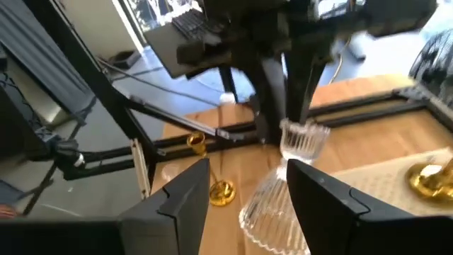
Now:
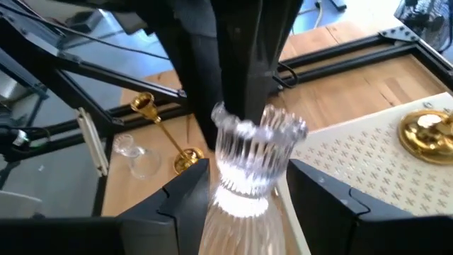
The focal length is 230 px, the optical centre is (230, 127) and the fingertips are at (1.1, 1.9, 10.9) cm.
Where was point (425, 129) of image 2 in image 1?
[427, 178]
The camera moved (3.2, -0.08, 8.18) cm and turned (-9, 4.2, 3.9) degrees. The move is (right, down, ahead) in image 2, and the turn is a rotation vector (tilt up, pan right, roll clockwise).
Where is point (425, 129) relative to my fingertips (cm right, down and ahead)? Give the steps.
Match in image 1: (427, 178)
Lens distortion: small
With the camera's turn undone = (427, 178) rotated by (9, -4.2, -3.9) degrees = (398, 127)
Shift in x = 398 - 425 = -27 px
Pixels from centre = 398 - 230 = 168 px
Depth = (focal length · move right - pixels from centre · move ahead) / shift = (230 · 3.2 - 168 · 8.18) / (-27) = (736 - 1374.24) / (-27) = -638.24 / (-27) = 23.6 cm
Right of the camera ≈ 20.4 cm
Down from the camera ≈ 0.2 cm
Offset = (right, down, depth) - fingertips = (20.4, 0.2, 23.6) - (1.1, 1.9, 10.9) = (19.3, -1.7, 12.7) cm
Between the fingers? no
